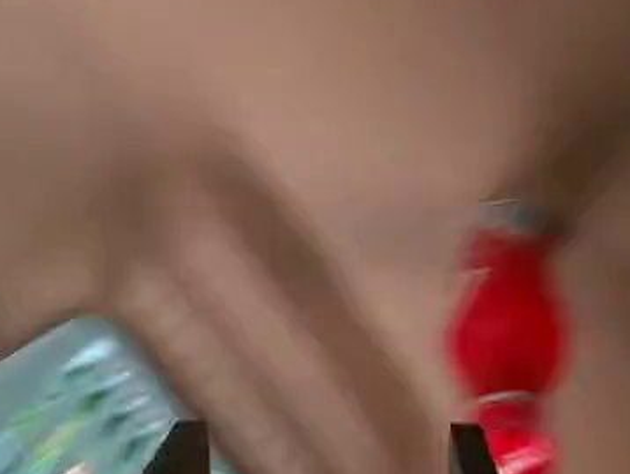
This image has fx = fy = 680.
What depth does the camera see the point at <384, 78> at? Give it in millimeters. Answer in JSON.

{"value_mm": 364}

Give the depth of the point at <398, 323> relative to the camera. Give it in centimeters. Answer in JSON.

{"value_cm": 41.9}

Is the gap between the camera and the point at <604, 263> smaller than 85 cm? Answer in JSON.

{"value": true}

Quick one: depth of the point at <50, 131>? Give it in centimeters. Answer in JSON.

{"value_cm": 43.2}

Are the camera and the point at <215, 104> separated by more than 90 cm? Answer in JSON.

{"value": false}

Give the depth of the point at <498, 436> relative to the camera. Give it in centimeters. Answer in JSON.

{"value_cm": 21.9}

